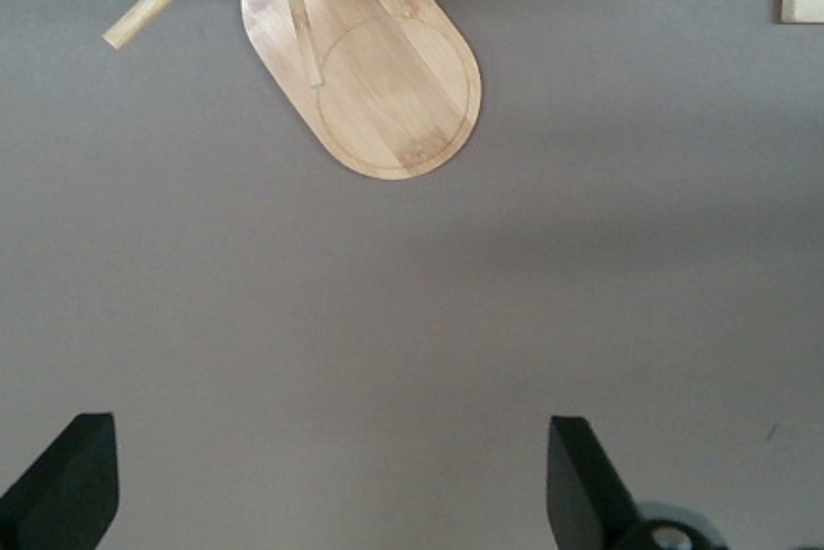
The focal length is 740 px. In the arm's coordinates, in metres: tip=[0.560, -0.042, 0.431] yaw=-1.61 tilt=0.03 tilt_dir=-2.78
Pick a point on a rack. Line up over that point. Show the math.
Rack: pixel (373, 61)
Going straight down, the gripper lands at: (360, 197)
Error right in the picture: about 0.012 m
Error up in the picture: about 0.110 m
Picture right, in the arm's axes = (cos(yaw), sin(yaw)) = (cos(-1.61), sin(-1.61)) = (-0.039, -0.999)
Picture up, in the arm's axes = (-sin(yaw), cos(yaw)) = (0.999, -0.039)
Move = error right * picture right + error up * picture up = 0.012 * (-0.039, -0.999) + 0.110 * (0.999, -0.039) = (0.109, -0.016) m
Goal = tip + move = (0.560, -0.042) + (0.109, -0.016) = (0.669, -0.058) m
Distance to move = sqrt(0.109^2 + (-0.016)^2) = 0.110 m
Lined up before the move (within 0.02 m)? 0.110 >= 0.02, so no
